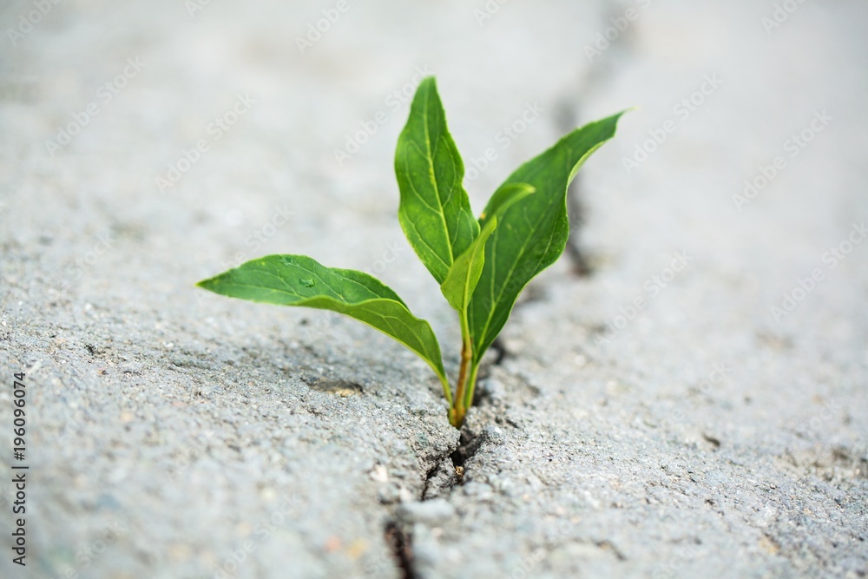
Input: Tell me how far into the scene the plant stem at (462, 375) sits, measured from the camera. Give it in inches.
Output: 7.3 inches.
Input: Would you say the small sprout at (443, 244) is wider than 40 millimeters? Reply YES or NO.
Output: YES.
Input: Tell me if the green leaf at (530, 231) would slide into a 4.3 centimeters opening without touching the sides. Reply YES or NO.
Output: YES.
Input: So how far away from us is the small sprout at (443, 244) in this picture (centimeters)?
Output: 17.3 centimeters.
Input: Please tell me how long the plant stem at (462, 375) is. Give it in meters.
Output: 0.025 meters.
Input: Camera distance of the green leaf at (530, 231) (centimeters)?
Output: 17.5 centimeters.
